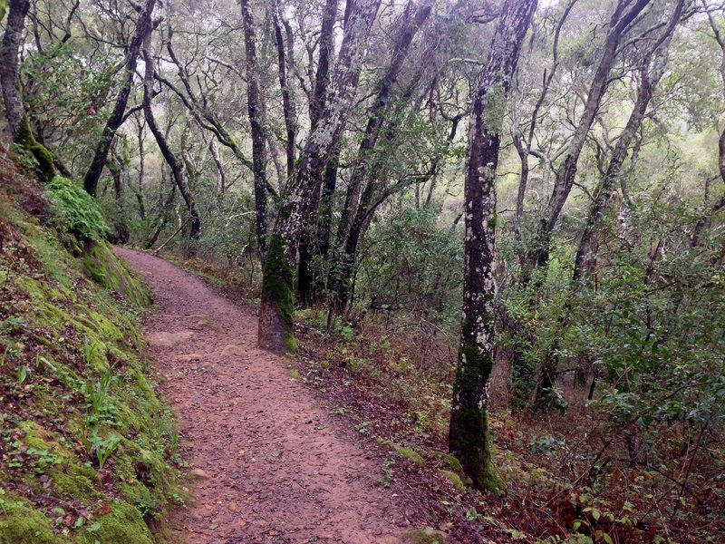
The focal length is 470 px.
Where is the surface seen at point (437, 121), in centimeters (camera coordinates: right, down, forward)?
(273, -551, 1705)

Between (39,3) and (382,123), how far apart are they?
20.4 metres

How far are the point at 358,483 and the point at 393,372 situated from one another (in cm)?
362

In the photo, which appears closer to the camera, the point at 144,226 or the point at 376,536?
the point at 376,536

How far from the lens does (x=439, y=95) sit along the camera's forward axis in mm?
17188

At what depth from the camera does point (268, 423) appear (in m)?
6.00

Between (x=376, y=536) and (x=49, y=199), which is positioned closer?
(x=376, y=536)

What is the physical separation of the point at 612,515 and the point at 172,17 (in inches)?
926

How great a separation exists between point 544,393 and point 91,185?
12724mm

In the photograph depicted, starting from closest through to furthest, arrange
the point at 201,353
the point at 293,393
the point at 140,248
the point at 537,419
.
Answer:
the point at 293,393, the point at 201,353, the point at 537,419, the point at 140,248

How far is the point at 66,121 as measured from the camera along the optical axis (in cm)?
1329

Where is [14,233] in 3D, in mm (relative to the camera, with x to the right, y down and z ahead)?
(-4512, -499, 6039)

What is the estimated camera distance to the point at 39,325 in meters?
4.54

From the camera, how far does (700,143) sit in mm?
29500

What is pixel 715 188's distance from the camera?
16.5m

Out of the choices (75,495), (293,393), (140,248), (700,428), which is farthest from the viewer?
(140,248)

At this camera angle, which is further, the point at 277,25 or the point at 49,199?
the point at 277,25

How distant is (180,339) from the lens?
8578 millimetres

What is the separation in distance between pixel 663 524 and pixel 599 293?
4.03 m

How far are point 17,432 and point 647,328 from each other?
7.27 metres

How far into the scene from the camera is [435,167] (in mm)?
10859

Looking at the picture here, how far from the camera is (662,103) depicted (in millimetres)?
17250

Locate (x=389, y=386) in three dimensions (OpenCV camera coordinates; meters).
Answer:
(0.45, 1.93, 7.86)
